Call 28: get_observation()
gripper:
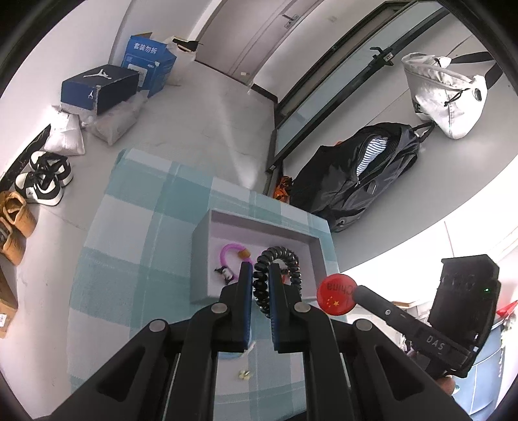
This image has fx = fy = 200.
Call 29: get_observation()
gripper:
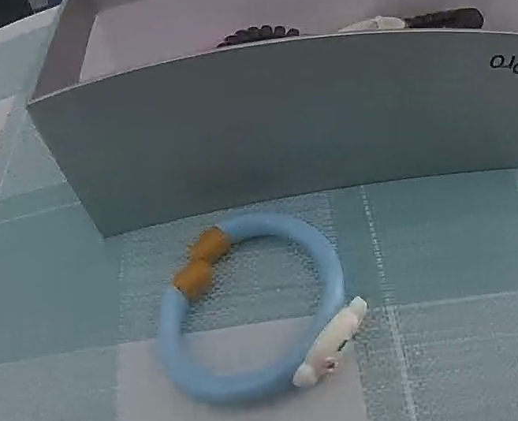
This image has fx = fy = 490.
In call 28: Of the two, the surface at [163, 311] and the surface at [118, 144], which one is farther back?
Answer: Of the surface at [163, 311] and the surface at [118, 144], the camera is farther from the surface at [118, 144].
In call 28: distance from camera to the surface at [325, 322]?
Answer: Along the camera's viewing axis, the surface at [325, 322] is 6.9 cm out.
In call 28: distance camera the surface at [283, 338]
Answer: The distance from the camera to the surface at [283, 338] is 6.5 cm.
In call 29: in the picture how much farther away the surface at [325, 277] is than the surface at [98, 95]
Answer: Seen from the camera, the surface at [325, 277] lies further off than the surface at [98, 95] by about 2.1 cm.
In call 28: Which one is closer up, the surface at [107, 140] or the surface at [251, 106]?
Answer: Comparing the surface at [107, 140] with the surface at [251, 106], the nearer to the camera is the surface at [107, 140].
